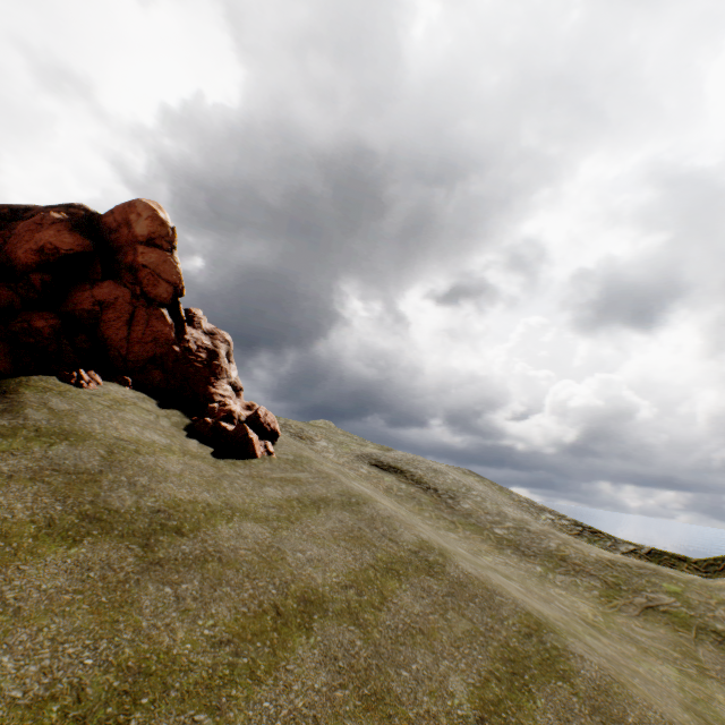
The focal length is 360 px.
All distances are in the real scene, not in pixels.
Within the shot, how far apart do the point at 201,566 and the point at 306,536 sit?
2.96 meters

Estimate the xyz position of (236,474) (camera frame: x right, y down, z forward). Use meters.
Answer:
(-3.92, 3.46, 11.25)

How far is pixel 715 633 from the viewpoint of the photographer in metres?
17.4

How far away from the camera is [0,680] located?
4172 mm

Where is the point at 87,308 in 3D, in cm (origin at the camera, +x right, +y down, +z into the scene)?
(-1042, -204, 1375)

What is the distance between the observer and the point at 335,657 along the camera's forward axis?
20.3 ft

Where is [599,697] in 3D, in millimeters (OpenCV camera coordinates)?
(4654, 6565, 7109)

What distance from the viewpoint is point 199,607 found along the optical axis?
6094mm

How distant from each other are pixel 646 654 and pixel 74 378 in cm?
2339

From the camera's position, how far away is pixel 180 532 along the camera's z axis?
7.49 meters

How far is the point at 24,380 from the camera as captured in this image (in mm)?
10727

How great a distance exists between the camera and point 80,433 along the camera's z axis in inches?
367

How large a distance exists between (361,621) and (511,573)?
1478 centimetres

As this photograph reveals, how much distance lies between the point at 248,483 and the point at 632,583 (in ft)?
77.3

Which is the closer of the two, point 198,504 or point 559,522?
point 198,504

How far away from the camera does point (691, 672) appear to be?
1386 cm

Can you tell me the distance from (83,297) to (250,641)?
1391cm

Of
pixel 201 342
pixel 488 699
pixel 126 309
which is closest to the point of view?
pixel 488 699

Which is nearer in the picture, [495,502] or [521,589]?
[521,589]

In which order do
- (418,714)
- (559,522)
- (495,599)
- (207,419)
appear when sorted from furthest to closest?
(559,522), (207,419), (495,599), (418,714)

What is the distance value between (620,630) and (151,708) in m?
19.3

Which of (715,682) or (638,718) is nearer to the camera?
(638,718)

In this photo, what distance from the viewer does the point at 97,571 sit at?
6004 mm
